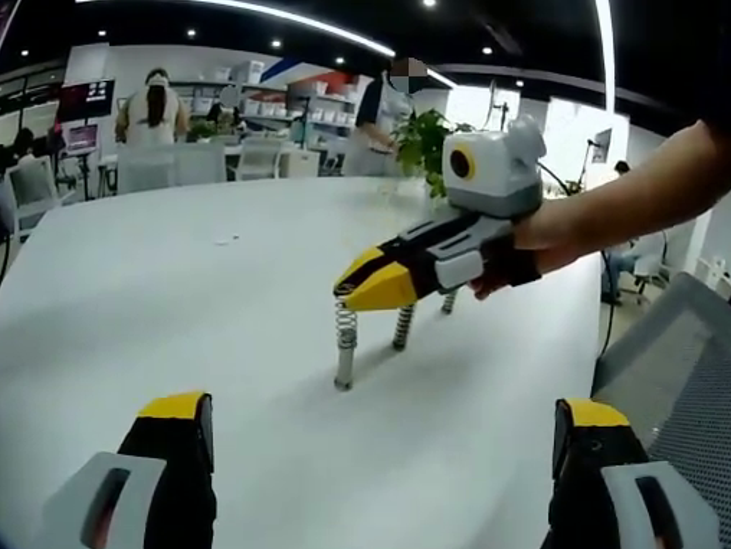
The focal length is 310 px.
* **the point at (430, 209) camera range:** 93.6 cm
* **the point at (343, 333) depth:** 22.7 cm
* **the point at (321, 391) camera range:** 24.1 cm
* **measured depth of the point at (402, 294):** 20.4 cm
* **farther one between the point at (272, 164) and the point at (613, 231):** the point at (272, 164)
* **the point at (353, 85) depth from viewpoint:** 496.4 cm
